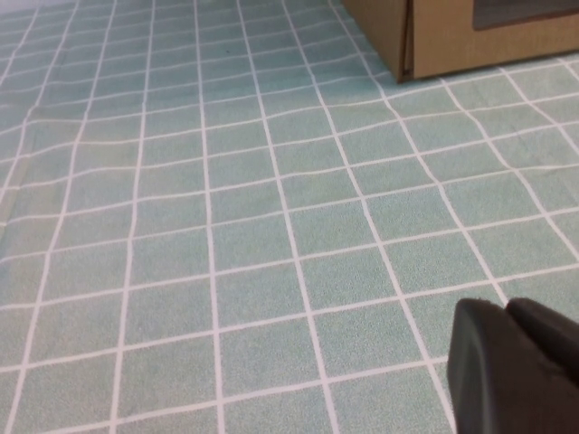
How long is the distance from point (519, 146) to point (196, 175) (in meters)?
0.213

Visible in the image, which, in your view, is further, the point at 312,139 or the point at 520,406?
the point at 312,139

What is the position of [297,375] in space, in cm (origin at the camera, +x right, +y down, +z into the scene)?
(0.6, 6.8, 24.8)

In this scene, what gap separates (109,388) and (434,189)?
0.700 feet

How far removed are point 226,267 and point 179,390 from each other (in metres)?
0.077

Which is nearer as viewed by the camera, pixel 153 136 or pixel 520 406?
pixel 520 406

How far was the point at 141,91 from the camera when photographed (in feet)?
1.546

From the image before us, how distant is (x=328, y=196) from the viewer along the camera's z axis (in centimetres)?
34.0

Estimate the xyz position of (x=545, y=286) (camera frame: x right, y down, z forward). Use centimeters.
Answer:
(12.8, 3.0, 27.2)

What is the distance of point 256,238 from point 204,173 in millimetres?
79

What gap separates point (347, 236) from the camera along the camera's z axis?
31.2 cm

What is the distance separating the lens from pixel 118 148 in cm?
40.7

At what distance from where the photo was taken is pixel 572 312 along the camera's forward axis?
0.849 ft

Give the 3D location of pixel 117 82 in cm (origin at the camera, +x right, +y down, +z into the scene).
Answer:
(-14.8, -12.6, 49.0)

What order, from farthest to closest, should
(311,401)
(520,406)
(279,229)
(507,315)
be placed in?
(279,229) → (311,401) → (507,315) → (520,406)

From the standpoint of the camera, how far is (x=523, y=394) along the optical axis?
0.251 feet

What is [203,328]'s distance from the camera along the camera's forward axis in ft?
0.896

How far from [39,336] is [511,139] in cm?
30.8

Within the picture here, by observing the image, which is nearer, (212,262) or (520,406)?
(520,406)

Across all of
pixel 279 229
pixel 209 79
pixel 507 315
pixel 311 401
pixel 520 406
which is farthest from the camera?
pixel 209 79

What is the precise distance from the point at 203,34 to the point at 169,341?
37.5 cm

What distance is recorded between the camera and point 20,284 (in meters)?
0.310

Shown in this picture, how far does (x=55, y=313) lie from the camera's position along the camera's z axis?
0.291 meters
